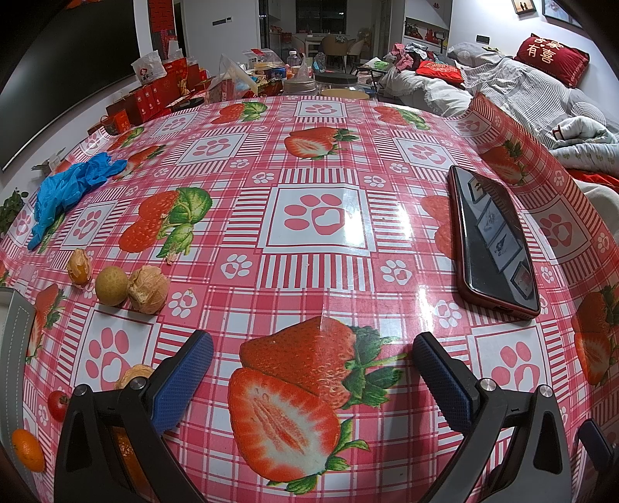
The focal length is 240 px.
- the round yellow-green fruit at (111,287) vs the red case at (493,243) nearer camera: The round yellow-green fruit.
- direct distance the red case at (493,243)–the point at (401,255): 4.1 in.
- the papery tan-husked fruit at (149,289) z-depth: 5.4 in.
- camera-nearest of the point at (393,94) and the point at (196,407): The point at (196,407).
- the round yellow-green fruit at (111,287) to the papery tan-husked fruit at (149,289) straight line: 1.6 in.
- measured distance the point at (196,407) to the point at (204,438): 0.8 in.
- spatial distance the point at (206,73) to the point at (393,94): 100.1 in.
